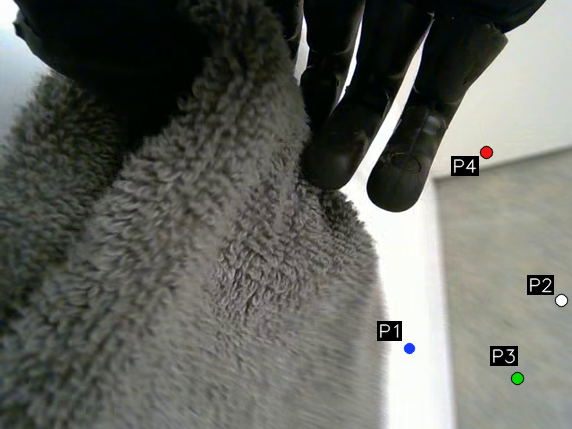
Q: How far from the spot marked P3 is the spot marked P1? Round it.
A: ~23 centimeters.
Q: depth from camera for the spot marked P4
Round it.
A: ~65 centimeters.
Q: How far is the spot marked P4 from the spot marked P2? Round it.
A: ~28 centimeters.
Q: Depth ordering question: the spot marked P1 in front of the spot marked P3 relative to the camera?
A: Yes.
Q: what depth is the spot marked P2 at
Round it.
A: ~53 centimeters.
